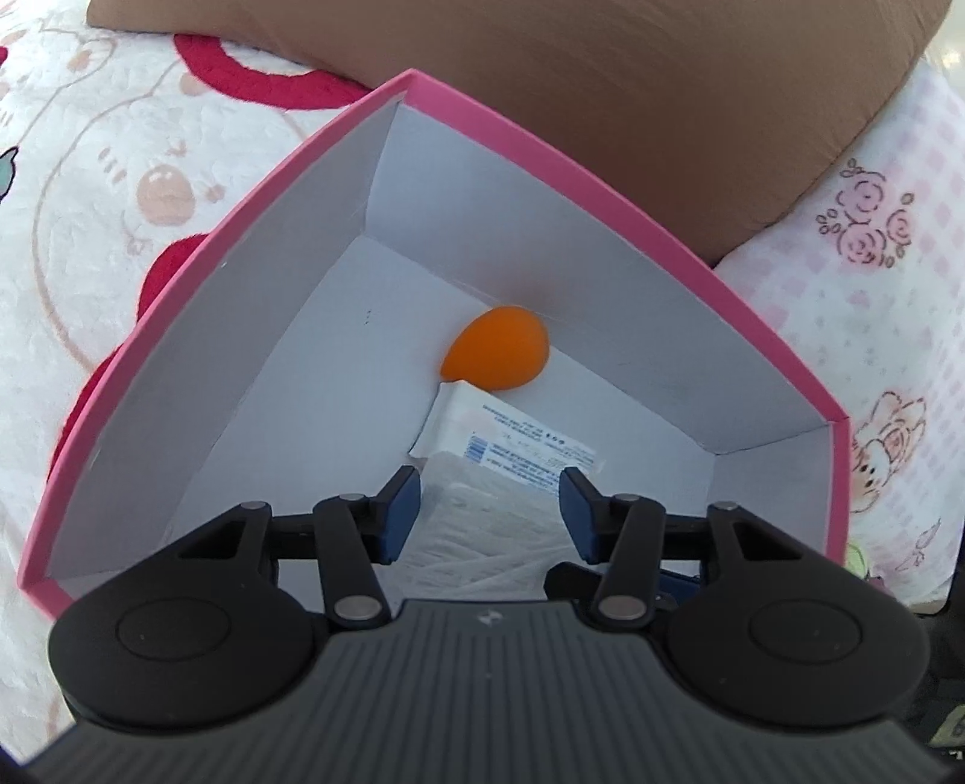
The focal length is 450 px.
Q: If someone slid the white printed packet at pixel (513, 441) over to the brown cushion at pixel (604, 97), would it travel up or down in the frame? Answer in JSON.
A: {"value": "up"}
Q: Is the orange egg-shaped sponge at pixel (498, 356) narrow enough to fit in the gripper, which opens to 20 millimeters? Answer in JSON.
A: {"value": false}
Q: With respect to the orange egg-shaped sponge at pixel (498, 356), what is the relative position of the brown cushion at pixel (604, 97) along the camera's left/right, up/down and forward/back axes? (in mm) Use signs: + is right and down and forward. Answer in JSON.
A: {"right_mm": 64, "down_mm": -156, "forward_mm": 20}
